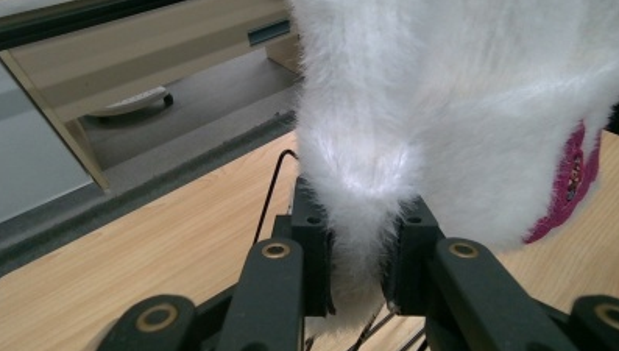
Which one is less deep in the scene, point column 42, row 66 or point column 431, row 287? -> Point column 431, row 287 sits closer.
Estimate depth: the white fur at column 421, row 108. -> The white fur at column 421, row 108 sits about 9.1cm away.
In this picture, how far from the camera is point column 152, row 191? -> About 137.1cm from the camera.
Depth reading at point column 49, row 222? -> I'd estimate 128.3cm.
